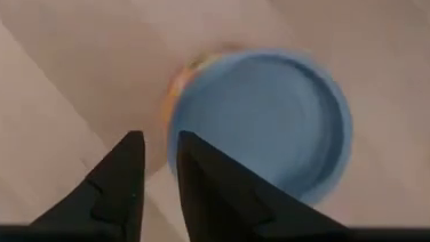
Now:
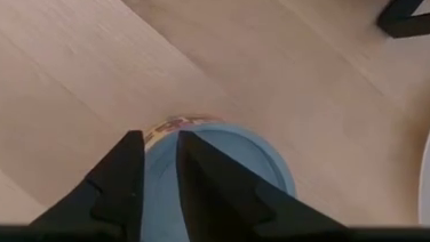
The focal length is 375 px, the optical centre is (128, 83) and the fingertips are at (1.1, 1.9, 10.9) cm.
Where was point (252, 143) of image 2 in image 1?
[307, 71]
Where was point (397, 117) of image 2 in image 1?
out of view
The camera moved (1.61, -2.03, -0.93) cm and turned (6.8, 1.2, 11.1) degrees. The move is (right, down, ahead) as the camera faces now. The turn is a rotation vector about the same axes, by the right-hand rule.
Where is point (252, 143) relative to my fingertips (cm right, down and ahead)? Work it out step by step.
Match in image 1: (307, 71)
Lens distortion: small
Corrected for the turn = (307, 71) rotated by (-6.8, -1.2, -11.1) degrees = (296, 82)
Disparity in y = 82 - 143 = -61 px
Pixels from centre = 82 - 83 = -1 px
Depth = (focal length * move down - pixels from centre * move ahead) / disparity = (375 * (-2.03) - (-1) * (-0.93)) / (-61) = (-761.25 - 0.93) / (-61) = -762.18 / (-61) = 12.5 cm
Right of the camera = (x - centre x) * depth / focal length = (252 - 128) * 12.5 / 375 = 4.1 cm
Down from the camera = (y - centre y) * depth / focal length = (143 - 83) * 12.5 / 375 = 2.0 cm
From the fingertips = (right, down, depth) - fingertips = (4.1, 2.0, 12.5) - (1.1, 1.9, 10.9) = (3.0, 0.1, 1.6) cm
If I closed now, would that point be between the fingertips? maybe
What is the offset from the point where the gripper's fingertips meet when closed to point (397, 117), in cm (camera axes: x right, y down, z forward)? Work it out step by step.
Match in image 1: out of view, so can't triangulate
Depth by eye ≈ 17.0 cm
Right of the camera ≈ 12.4 cm
Down from the camera ≈ 1.6 cm
From the fingertips = (right, down, depth) - fingertips = (12.4, 1.6, 17.0) - (1.1, 1.9, 10.9) = (11.3, -0.3, 6.1) cm
If I closed now, would that point be between the fingertips? no
